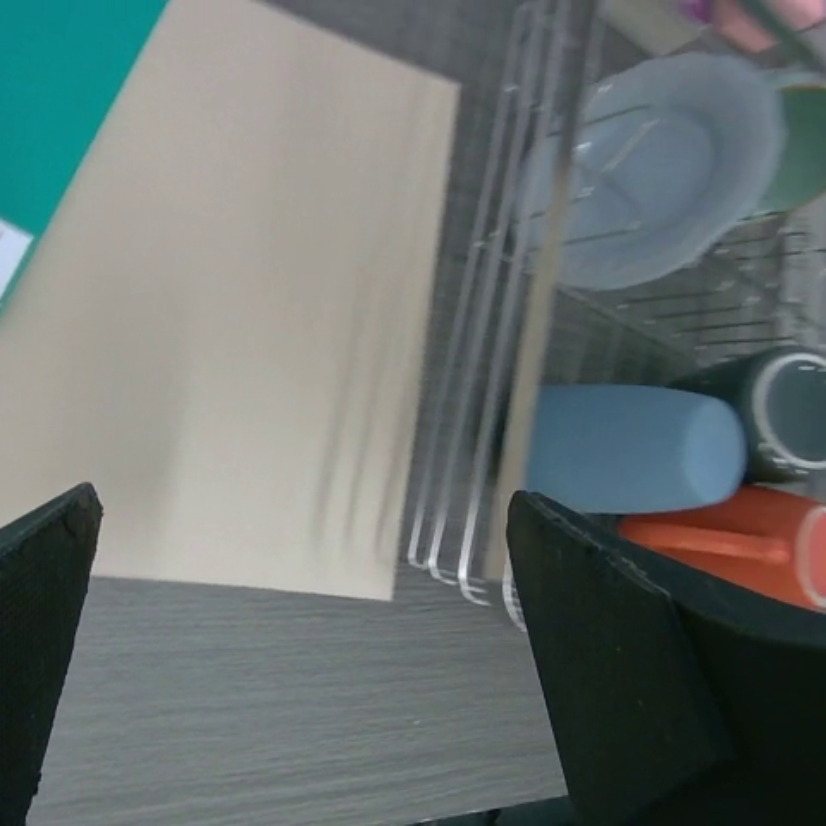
Prompt: To drag the orange handled mug seen at [776, 542] toward the middle of the image, which side of it do you hold, left or right?
Response: left

Prompt: If a hook dragged the white plate seen at [677, 167] horizontally until it reached the nearer side edge of the picture, would it move left or right?
Response: right

Prompt: If the arm reached for the image centre instead of the dark mug seen at [799, 405], which way would it need to shift to reach the dark mug seen at [799, 405], left or right?
Response: right

